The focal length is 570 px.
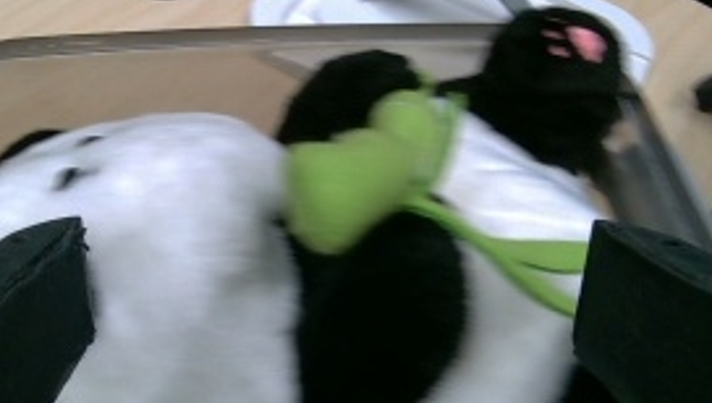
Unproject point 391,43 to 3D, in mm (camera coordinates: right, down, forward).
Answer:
(12, -56, 206)

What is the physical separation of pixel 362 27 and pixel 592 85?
80 millimetres

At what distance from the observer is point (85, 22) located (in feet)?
1.149

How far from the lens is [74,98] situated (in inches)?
7.25

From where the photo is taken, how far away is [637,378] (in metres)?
0.084

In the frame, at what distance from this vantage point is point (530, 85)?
202mm

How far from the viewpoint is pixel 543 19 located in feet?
0.712

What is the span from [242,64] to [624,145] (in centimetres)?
13.4

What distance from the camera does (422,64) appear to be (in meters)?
0.213

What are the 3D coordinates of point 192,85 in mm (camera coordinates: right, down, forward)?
(-58, -41, 196)

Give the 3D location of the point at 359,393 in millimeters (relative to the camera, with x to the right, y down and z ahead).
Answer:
(1, 50, 149)

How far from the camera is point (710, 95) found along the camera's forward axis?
0.382 m

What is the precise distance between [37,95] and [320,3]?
0.795 ft

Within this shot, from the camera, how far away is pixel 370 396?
0.489 ft

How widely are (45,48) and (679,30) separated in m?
0.423

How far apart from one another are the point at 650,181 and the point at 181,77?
0.160 meters

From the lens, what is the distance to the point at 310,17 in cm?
37.9

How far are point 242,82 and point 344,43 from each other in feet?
0.126
